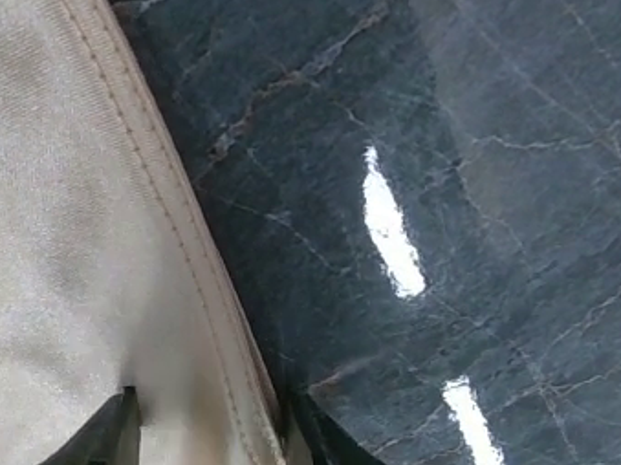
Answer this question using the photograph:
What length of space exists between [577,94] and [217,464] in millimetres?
99

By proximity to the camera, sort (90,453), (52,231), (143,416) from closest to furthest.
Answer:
(90,453) < (52,231) < (143,416)

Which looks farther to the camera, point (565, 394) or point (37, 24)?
point (565, 394)

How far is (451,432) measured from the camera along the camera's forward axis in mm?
157

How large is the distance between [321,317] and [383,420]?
31 mm

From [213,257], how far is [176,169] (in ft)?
0.06

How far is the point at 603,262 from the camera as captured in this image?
140 millimetres

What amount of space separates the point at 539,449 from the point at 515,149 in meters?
0.07

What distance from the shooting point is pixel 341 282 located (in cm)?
13.7

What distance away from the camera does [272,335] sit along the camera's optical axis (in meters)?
0.14

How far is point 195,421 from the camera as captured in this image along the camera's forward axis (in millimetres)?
145

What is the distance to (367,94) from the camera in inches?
4.74

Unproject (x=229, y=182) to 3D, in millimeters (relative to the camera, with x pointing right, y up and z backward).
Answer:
(-14, 9, -125)

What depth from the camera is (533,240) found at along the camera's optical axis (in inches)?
5.37

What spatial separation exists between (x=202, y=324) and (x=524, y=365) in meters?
0.07

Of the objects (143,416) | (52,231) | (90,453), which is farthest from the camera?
(143,416)

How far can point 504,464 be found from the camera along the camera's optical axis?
163 mm

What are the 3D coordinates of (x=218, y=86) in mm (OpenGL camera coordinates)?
(-15, 23, -117)

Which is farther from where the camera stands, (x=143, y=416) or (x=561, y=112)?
(x=143, y=416)

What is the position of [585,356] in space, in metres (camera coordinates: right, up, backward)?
(0.055, -0.025, -0.150)

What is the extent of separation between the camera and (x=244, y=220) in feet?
0.42
